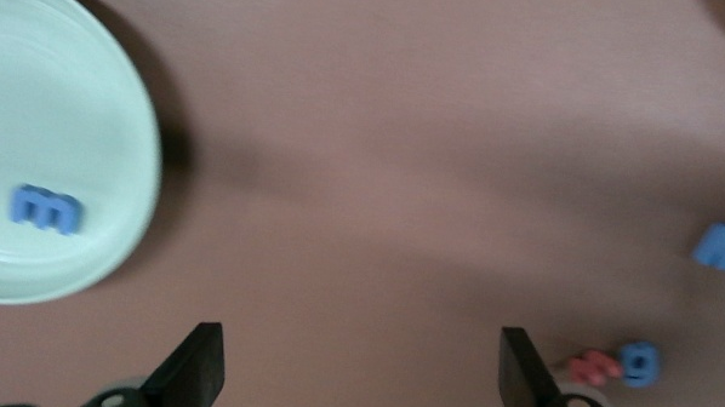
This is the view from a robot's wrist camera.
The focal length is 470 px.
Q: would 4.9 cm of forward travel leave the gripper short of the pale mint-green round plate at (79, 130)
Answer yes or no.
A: yes
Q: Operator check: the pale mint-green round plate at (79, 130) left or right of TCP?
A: left
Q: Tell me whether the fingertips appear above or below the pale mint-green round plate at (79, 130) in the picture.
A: below
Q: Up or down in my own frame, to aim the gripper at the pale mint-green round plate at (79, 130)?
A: up
